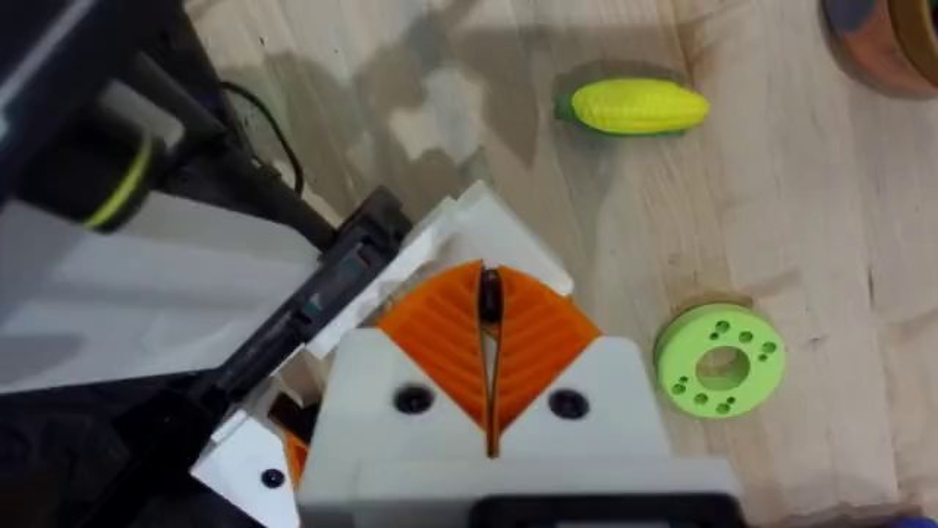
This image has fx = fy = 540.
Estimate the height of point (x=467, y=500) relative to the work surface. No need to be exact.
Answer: Its height is 12 inches.
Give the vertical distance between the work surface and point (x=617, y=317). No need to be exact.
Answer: It's 0 inches up.
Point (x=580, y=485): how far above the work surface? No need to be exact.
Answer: Its height is 12 inches.
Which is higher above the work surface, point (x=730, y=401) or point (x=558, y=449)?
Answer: Point (x=558, y=449) is higher.
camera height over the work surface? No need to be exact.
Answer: It's 14 inches up.
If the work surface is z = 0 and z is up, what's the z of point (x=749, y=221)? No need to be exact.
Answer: Its height is 0 inches.
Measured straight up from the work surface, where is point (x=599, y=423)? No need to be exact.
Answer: Its height is 11 inches.
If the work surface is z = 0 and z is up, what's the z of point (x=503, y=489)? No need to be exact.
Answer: Its height is 12 inches.
